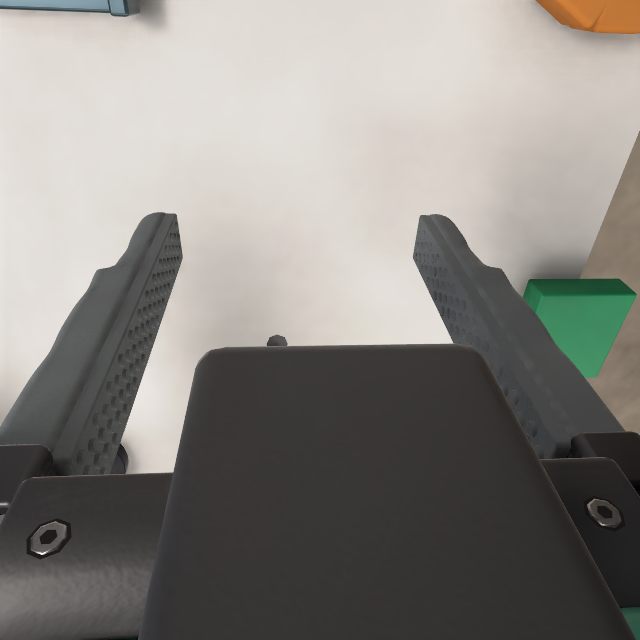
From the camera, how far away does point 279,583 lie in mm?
31

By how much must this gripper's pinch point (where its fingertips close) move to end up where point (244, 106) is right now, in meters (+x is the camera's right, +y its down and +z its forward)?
(-0.041, -0.106, 0.138)

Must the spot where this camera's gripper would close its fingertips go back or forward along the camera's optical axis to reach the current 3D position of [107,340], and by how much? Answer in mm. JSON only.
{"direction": "back", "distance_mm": 64}

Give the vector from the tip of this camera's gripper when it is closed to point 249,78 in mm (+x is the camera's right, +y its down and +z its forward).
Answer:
(-37, -120, 129)

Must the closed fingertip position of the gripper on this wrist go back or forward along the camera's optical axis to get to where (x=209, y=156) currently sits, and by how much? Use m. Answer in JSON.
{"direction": "forward", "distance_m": 0.155}

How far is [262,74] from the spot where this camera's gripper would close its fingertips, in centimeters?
17.9

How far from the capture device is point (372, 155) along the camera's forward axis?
32.8 centimetres

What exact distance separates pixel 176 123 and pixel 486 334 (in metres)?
0.268

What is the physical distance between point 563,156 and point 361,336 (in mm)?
204

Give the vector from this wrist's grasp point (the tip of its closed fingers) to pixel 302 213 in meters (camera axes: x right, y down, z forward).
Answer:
(-0.006, -0.048, 0.183)

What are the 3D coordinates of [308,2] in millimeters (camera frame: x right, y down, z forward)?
(-7, -182, 275)

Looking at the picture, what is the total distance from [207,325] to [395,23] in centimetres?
25.5

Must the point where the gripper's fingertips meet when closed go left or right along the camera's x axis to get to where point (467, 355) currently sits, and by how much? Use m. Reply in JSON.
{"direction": "right", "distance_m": 0.022}

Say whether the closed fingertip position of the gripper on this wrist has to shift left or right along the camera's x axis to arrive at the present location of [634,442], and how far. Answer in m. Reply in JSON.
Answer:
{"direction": "right", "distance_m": 0.060}

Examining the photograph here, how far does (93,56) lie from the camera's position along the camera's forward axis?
11.13 inches

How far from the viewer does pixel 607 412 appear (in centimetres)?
9.0

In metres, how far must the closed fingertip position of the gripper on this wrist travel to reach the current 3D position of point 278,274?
0.213

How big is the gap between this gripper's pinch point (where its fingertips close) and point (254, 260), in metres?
0.208

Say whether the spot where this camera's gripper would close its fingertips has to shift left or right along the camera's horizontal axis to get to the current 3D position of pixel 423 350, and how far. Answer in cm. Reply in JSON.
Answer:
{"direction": "right", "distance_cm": 1.8}

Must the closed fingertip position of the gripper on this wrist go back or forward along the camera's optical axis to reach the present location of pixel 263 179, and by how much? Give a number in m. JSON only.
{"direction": "forward", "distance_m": 0.166}
